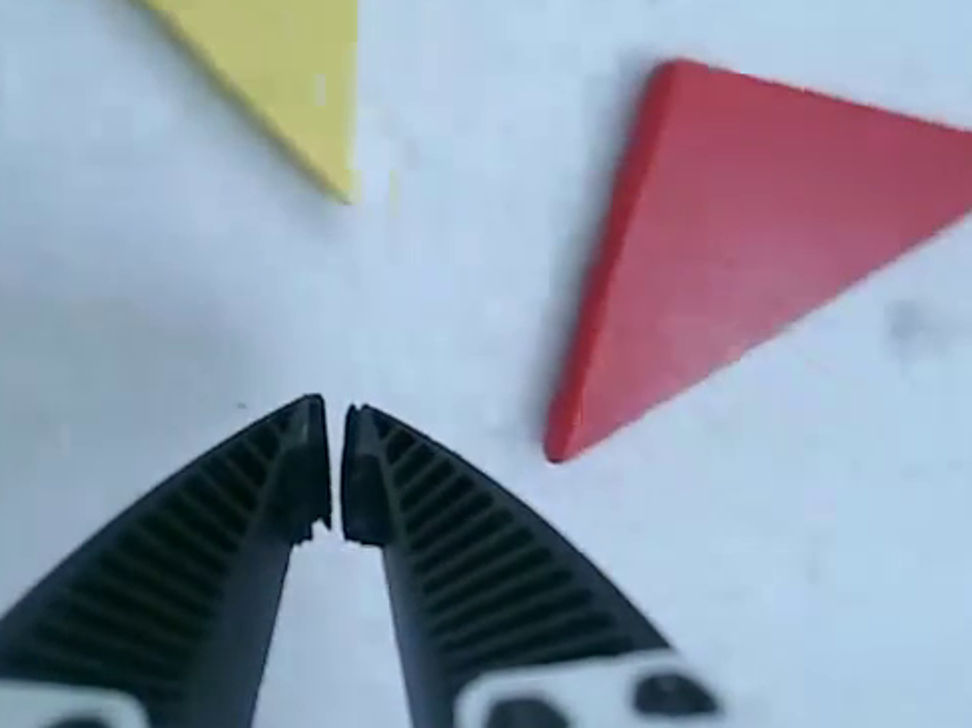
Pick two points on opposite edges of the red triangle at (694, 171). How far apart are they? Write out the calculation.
Physical size ≈ 4.8 cm
Opposite edges: (643, 88), (788, 324)
Size in the image = √((788 − 643)² + (324 − 88)²) = 277 px
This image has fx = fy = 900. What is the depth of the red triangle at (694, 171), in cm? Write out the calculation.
Depth = focal length × physical size ÷ size in the image = 900 × 4.8 ÷ 277 = 15.6 cm
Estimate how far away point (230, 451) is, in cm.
11.5
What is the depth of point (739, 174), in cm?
15.2
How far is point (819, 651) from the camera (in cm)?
17.4
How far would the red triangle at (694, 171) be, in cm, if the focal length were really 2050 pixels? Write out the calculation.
Depth = focal length × physical size ÷ size in the image = 2050 × 4.8 ÷ 277 = 35.5 cm
